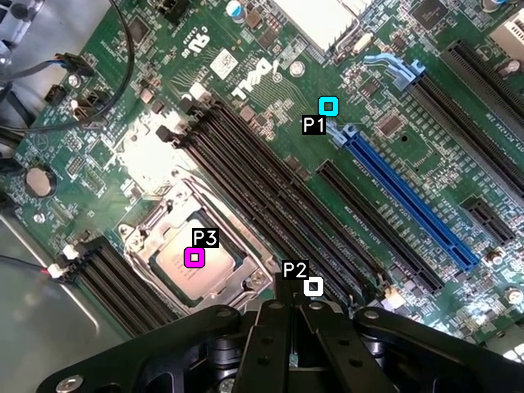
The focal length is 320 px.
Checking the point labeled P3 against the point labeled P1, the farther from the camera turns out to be the point labeled P3.
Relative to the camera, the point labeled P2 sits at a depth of 18.6 centimetres.
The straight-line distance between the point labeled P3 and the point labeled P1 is 11.7 centimetres.
